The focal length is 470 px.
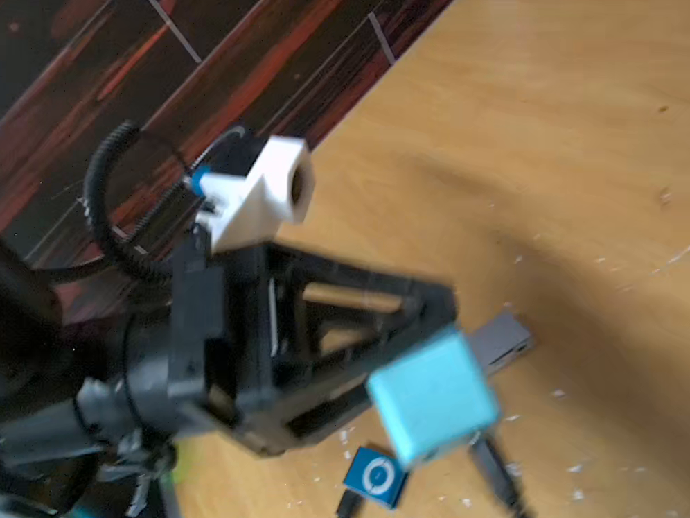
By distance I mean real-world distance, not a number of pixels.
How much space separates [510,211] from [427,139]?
0.508ft

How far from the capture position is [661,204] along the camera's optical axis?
335 mm

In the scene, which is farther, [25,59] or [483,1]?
[483,1]

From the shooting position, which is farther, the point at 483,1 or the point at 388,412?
the point at 483,1

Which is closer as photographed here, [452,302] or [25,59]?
[452,302]

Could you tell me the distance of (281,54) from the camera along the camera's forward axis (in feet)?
2.195

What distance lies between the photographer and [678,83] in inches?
15.35

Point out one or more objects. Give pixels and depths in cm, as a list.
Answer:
- black USB plug (493, 474): 27.9 cm
- teal cube charger (431, 395): 14.6 cm

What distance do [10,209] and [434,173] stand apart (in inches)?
20.26

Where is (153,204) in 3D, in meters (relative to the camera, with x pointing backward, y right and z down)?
(-0.651, -0.274, -0.070)

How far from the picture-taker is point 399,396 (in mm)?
146

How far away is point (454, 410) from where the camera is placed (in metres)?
0.143

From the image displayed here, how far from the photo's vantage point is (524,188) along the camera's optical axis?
0.409 meters

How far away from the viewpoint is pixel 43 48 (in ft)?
1.728

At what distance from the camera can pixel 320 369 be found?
145mm

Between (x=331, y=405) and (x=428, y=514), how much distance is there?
15.9 cm

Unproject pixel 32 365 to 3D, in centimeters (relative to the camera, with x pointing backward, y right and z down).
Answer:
(-14.0, -10.2, 3.2)

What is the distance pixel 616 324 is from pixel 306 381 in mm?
237
